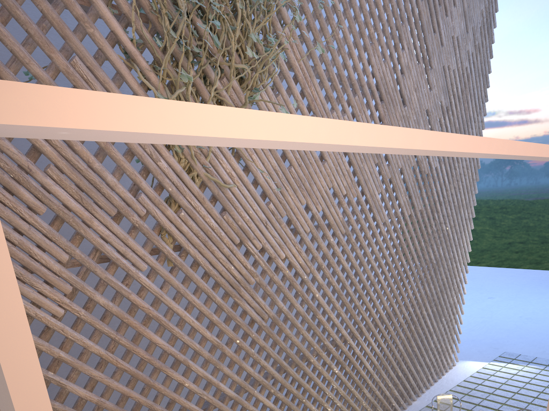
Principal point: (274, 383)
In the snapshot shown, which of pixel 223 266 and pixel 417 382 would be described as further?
pixel 417 382

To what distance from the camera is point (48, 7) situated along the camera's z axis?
1240 mm

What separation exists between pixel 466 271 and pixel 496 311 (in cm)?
292

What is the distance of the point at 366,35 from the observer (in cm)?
243

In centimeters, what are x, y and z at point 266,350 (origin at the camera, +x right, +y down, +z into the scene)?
(-4, -17, 232)

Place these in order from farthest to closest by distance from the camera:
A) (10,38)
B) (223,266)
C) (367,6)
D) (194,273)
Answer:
1. (367,6)
2. (223,266)
3. (194,273)
4. (10,38)

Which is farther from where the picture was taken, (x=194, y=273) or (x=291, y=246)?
(x=291, y=246)

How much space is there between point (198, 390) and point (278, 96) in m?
1.39

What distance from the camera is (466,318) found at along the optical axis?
6.84 meters

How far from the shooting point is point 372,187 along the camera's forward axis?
2.82 meters

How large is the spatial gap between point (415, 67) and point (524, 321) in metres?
4.65

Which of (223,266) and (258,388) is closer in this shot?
(223,266)

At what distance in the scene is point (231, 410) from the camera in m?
2.20

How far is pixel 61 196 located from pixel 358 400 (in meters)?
2.43

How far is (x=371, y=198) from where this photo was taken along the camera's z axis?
9.37ft

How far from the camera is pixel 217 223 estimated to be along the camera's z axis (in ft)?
6.23

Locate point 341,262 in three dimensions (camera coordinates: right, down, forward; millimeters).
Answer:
(413, -744, 2729)

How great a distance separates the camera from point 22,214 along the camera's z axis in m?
1.30

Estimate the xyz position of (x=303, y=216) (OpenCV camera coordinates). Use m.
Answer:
(0.15, -0.88, 2.33)

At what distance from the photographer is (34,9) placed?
7.85ft

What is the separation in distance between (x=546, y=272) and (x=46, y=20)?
36.7ft

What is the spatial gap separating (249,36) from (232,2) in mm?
120

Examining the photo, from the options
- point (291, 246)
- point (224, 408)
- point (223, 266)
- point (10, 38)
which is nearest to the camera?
point (10, 38)
